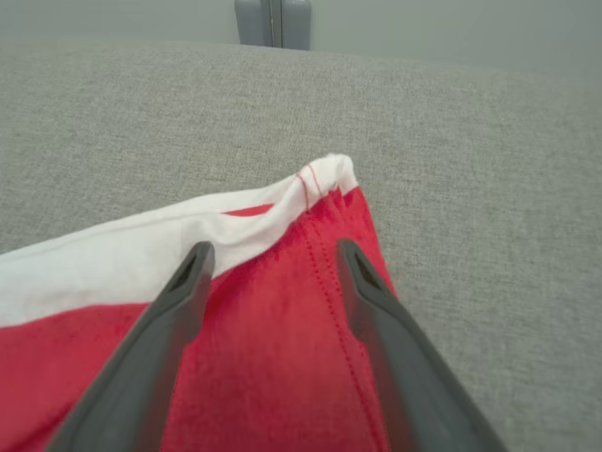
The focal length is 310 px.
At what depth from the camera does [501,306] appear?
12.8cm

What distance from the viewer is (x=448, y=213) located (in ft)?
0.475

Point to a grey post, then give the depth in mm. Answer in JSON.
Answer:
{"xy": [273, 22], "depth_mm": 443}

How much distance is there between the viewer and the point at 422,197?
14.7 centimetres

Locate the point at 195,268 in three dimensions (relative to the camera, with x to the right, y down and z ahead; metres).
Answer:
(-0.031, 0.013, 0.089)

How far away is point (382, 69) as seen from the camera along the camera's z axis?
188 millimetres

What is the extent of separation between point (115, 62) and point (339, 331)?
8.11 inches

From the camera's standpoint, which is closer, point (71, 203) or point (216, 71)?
point (71, 203)

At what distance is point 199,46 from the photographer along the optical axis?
0.630 ft

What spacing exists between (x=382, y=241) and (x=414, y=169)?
43 millimetres

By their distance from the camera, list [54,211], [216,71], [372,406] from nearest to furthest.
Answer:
[372,406]
[54,211]
[216,71]

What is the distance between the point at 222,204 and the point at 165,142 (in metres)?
0.054

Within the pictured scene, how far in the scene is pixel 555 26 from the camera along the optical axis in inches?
15.48

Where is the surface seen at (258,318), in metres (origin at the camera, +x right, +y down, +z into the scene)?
(-0.015, 0.033, 0.110)

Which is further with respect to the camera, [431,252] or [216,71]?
[216,71]

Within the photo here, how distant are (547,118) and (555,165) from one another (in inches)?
1.28

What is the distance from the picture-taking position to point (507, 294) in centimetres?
13.1

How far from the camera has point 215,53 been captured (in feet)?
0.623
